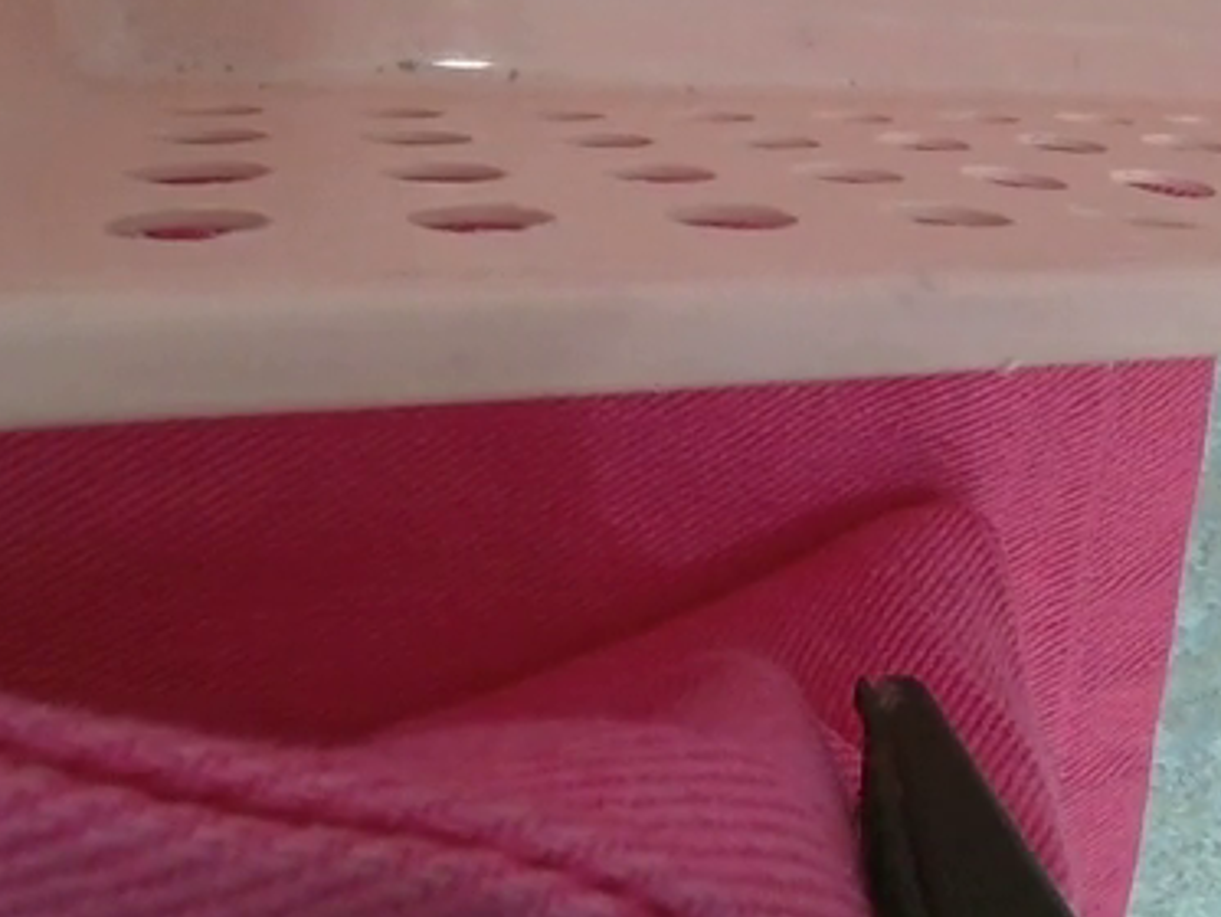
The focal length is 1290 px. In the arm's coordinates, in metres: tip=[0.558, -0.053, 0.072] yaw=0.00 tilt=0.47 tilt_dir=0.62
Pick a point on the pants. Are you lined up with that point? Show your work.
Pants: at (397, 538)
Going straight down, the gripper lands at: (623, 499)
Gap right in the picture ≈ -0.025 m
Gap up in the picture ≈ -0.001 m
Picture right, in the arm's axes = (cos(yaw), sin(yaw)) = (cos(0.00), sin(0.00)) = (1.000, 0.000)
Picture up, in the arm's axes = (-sin(yaw), cos(yaw)) = (0.000, 1.000)
Move = gap right × picture right + gap up × picture up = -0.025 × (1.000, 0.000) + (-0.001) × (0.000, 1.000) = (-0.025, -0.001) m
Goal = tip + move = (0.558, -0.053) + (-0.025, -0.001) = (0.533, -0.054) m
Distance to move = √((-0.025)² + (-0.001)²) = 0.025 m
Lined up (within 0.02 m)? 0.025 ≥ 0.02, so no
